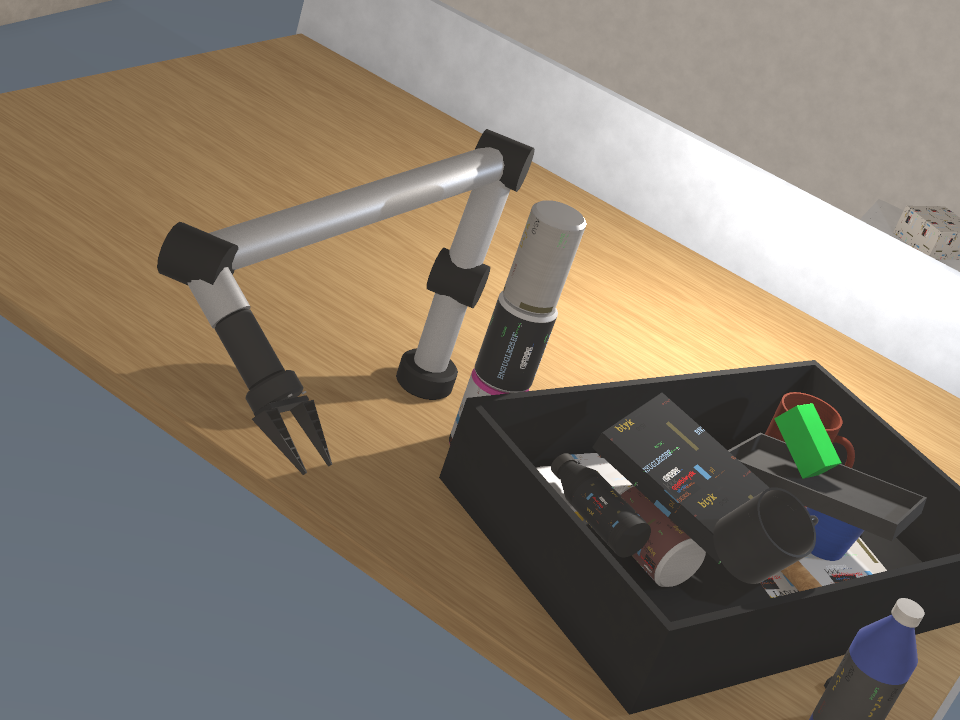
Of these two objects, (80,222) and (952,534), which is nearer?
(952,534)

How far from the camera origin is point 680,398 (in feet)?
6.57

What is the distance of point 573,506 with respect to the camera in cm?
179.2

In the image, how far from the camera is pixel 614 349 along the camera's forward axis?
224.9 cm

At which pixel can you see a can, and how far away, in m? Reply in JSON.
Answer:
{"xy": [513, 347], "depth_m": 1.807}

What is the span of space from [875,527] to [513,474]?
1.443ft

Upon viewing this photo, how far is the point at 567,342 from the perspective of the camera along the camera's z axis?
87.61 inches

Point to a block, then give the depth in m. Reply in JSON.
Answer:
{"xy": [807, 440], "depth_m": 1.915}

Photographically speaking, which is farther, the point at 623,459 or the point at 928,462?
the point at 928,462

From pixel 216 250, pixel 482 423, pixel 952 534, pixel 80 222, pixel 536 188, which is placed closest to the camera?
pixel 216 250

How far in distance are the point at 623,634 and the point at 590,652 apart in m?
0.06

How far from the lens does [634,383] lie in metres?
1.93

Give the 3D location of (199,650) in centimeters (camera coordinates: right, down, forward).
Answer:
(-51.7, 53.5, 280.9)

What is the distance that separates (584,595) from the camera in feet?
5.37

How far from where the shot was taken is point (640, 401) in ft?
6.42

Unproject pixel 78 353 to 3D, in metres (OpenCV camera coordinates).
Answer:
(-0.489, -0.008, 1.857)

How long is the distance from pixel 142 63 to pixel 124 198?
2.88 metres

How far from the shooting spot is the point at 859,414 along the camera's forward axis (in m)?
2.07

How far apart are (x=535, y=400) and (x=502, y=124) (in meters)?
1.04
